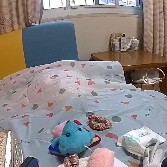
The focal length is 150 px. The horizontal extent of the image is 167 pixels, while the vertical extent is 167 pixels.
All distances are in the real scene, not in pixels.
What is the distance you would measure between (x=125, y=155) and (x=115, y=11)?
57.84 inches

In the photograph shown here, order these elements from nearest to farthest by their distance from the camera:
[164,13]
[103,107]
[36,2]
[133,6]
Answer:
[103,107], [36,2], [164,13], [133,6]

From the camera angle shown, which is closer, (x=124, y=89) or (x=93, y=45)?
(x=124, y=89)

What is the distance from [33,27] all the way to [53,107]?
741mm

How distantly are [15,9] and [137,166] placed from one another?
4.289ft

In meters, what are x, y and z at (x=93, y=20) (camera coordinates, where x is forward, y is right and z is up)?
(1.359, 0.079, 0.613)

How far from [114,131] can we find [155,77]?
0.848m

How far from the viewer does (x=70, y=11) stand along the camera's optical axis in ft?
4.338

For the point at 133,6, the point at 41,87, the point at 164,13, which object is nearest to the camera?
the point at 41,87

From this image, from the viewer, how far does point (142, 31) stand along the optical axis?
1.495 m

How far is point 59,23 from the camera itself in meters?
1.069

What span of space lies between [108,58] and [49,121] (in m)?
0.803

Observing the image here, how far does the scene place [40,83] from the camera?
0.712 meters

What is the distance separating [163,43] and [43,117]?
1.392 meters

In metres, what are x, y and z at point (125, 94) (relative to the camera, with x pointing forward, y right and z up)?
(0.631, 0.183, -0.046)

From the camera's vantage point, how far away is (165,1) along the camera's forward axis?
1.175 meters

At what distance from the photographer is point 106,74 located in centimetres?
86.6

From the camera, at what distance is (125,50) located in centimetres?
142.0

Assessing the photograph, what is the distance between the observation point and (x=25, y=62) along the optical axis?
1.007 metres

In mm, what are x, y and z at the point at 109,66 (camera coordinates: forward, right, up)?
(885, 155, 103)

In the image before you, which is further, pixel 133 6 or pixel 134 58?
pixel 133 6

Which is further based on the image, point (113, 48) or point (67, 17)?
point (113, 48)

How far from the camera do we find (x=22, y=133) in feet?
1.483
